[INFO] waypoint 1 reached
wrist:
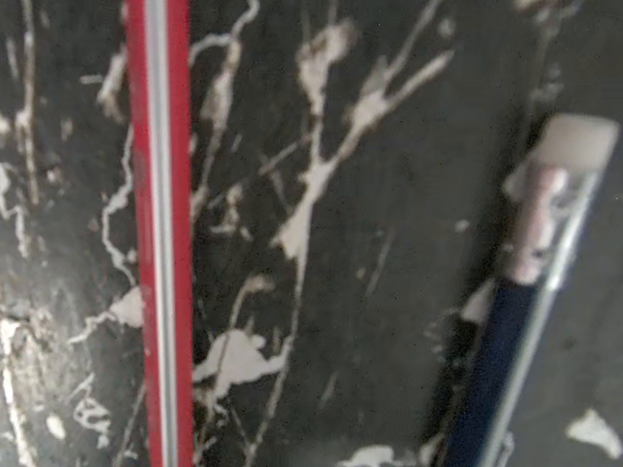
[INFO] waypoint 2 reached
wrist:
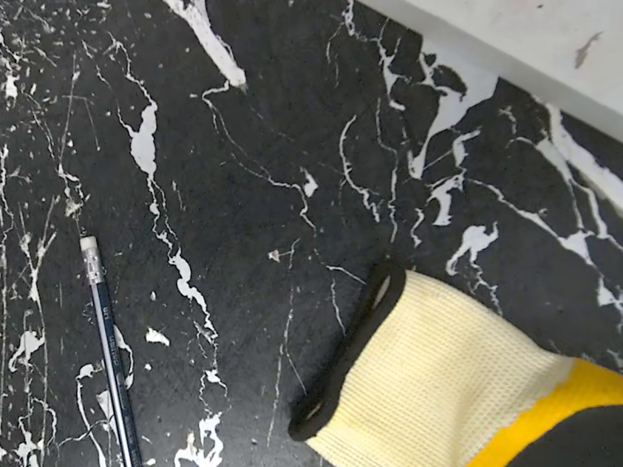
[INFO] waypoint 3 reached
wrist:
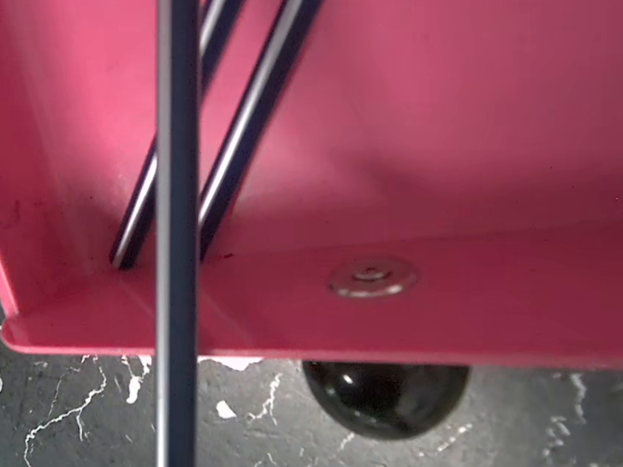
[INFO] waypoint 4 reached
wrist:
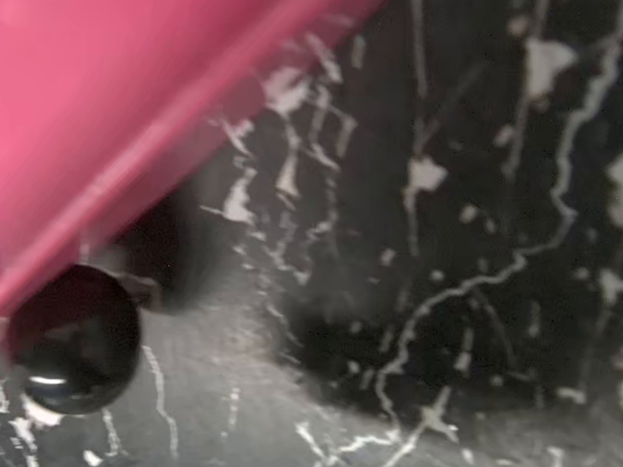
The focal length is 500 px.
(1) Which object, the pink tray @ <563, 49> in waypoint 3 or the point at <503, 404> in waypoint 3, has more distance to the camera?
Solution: point at <503, 404> in waypoint 3
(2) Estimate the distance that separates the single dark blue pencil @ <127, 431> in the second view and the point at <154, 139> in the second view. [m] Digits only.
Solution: 0.118
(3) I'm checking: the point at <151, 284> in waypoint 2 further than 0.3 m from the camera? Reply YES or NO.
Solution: NO
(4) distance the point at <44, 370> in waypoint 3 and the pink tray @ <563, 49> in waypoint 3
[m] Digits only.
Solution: 0.168
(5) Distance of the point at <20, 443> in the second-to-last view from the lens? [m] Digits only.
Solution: 0.176
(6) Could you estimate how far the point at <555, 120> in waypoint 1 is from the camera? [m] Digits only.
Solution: 0.065
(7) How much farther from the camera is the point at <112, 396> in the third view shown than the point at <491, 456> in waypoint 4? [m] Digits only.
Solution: 0.049
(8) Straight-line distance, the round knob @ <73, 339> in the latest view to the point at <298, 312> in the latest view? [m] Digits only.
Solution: 0.048
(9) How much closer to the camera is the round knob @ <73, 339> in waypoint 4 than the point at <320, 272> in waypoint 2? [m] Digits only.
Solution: 0.121
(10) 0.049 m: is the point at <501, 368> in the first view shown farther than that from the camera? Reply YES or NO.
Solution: YES
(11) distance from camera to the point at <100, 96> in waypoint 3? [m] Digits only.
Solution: 0.116
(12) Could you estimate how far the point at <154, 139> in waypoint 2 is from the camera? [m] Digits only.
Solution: 0.208
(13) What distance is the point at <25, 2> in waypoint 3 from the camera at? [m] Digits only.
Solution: 0.110
